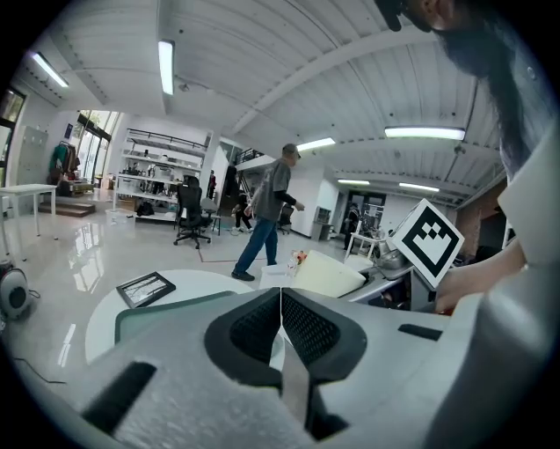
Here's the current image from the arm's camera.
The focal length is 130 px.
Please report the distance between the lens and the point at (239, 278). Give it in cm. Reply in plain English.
153 cm.
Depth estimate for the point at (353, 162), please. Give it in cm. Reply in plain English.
365 cm from the camera.
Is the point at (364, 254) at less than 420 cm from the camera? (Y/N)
Y
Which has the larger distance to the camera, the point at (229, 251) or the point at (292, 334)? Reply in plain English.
That would be the point at (229, 251).
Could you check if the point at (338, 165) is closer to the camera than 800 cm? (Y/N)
Y
